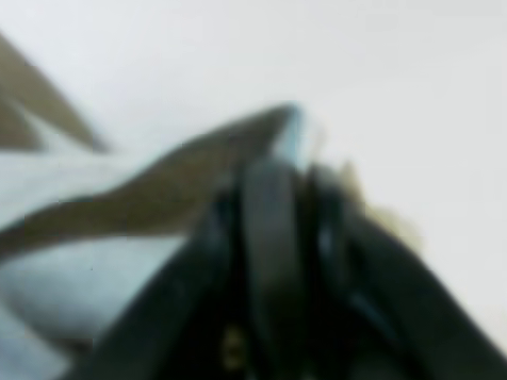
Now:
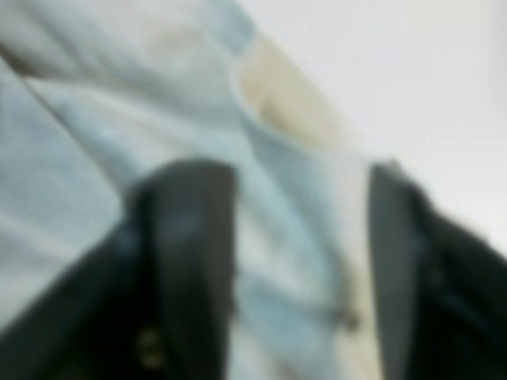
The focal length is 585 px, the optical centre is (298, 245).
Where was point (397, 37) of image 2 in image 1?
[489, 275]
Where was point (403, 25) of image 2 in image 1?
[494, 262]
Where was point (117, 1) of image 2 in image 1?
hidden
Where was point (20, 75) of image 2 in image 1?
hidden
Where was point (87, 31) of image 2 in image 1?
hidden
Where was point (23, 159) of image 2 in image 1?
out of view
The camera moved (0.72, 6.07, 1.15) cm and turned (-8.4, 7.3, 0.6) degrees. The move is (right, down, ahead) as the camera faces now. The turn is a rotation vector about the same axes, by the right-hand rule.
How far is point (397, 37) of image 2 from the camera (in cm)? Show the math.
In image 1: (489, 275)
Lens distortion: small
Without the rotation = (489, 275) rotated by (8.4, -7.3, -0.6) degrees = (410, 188)
Disparity in y = 188 - 37 = 151 px
Pixels from centre = 188 - 245 = -57 px
Depth = (focal length * move down - pixels from centre * move ahead) / disparity = (585 * 6.07 - (-57) * 1.15) / 151 = (3550.95 - (-65.55)) / 151 = 3616.5 / 151 = 24.0 cm
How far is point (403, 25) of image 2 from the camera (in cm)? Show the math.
In image 1: (494, 262)
Lens distortion: small
Without the rotation = (494, 262) rotated by (8.4, -7.3, -0.6) degrees = (415, 175)
Disparity in y = 175 - 25 = 150 px
Pixels from centre = 175 - 245 = -70 px
Depth = (focal length * move down - pixels from centre * move ahead) / disparity = (585 * 6.07 - (-70) * 1.15) / 150 = (3550.95 - (-80.5)) / 150 = 3631.45 / 150 = 24.2 cm
